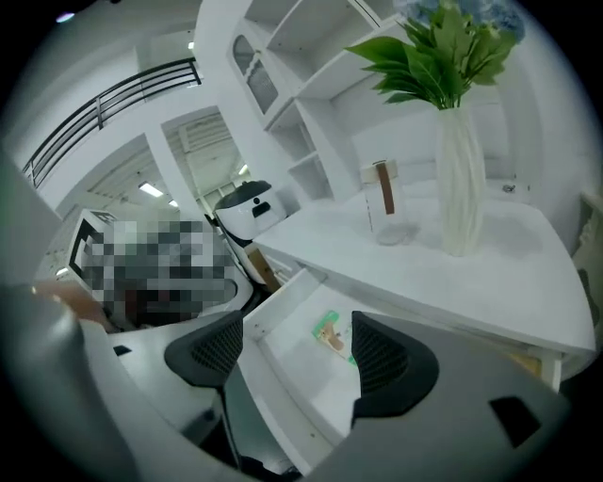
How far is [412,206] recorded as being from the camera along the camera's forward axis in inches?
13.67

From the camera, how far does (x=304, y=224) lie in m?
0.584

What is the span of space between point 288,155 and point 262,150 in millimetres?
683

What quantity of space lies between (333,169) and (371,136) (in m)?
0.264

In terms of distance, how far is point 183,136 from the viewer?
155.9 centimetres

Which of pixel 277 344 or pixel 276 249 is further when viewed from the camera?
pixel 276 249

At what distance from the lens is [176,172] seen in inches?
47.47

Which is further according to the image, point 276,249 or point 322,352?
point 276,249

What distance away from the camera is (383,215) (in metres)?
0.227

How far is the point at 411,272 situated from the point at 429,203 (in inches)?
11.12

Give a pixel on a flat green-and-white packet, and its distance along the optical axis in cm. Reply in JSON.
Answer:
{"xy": [333, 334], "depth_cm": 26.5}

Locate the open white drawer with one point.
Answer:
(282, 377)

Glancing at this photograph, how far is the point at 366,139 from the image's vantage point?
0.566 meters

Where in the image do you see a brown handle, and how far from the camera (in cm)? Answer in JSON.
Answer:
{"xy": [383, 184], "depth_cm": 19.8}

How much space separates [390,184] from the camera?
19.3 centimetres

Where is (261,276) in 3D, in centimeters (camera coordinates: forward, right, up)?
(90.4, -25.5, -22.2)

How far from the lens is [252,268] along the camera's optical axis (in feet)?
4.040

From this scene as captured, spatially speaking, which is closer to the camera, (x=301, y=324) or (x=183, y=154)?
(x=301, y=324)

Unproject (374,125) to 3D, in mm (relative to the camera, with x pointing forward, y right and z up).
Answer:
(499, 337, 532)

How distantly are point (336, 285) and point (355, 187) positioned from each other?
0.530 metres
